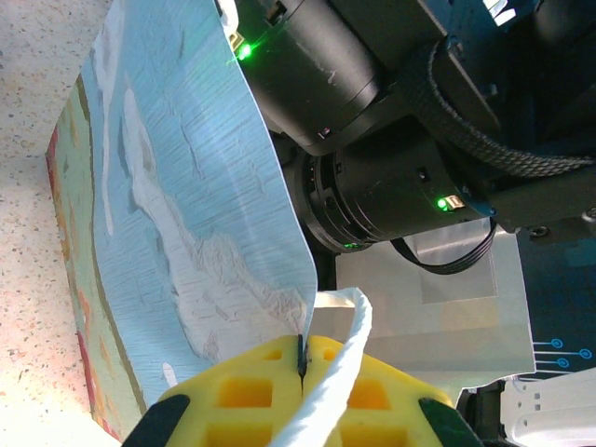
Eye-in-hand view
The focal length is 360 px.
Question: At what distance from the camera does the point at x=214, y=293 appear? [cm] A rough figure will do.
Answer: Approximately 12 cm.

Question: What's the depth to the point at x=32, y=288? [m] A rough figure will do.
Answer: Approximately 0.26 m.

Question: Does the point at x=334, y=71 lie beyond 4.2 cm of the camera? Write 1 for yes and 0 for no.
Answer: 1

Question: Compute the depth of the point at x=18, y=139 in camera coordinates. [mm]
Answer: Approximately 276 mm.

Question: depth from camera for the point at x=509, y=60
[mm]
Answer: Approximately 120 mm.

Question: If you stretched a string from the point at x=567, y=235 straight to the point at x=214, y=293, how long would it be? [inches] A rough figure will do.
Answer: Approximately 4 in.

